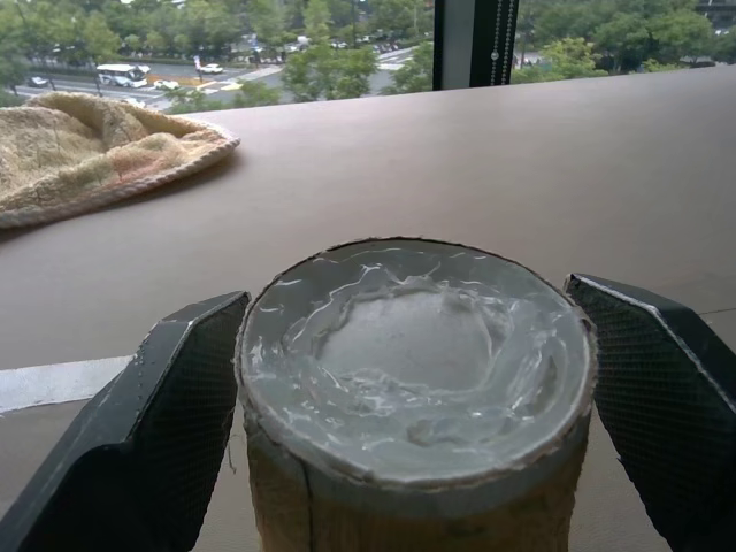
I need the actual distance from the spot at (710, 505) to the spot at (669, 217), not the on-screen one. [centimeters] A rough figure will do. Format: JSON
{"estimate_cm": 23}
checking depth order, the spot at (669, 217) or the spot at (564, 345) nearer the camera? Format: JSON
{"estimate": "spot at (564, 345)"}
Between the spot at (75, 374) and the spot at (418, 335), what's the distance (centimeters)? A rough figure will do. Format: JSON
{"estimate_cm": 15}
